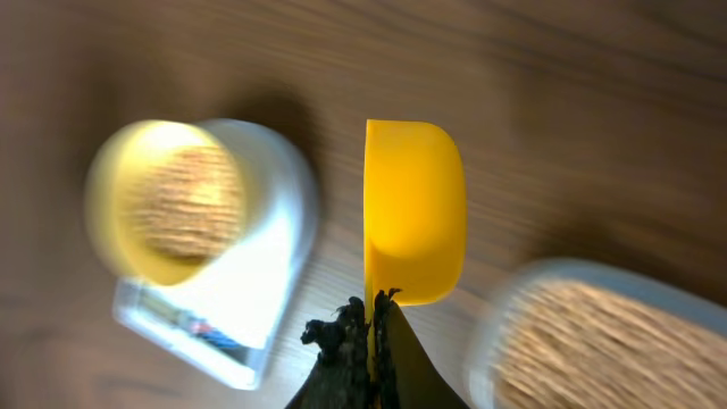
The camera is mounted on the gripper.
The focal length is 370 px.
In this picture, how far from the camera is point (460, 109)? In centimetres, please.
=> 28.8
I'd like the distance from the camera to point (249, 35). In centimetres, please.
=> 33.3
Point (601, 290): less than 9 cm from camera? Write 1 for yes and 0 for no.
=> 0
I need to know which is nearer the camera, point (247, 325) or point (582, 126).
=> point (582, 126)
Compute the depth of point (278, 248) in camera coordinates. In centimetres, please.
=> 29.0
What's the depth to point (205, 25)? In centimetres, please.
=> 34.5
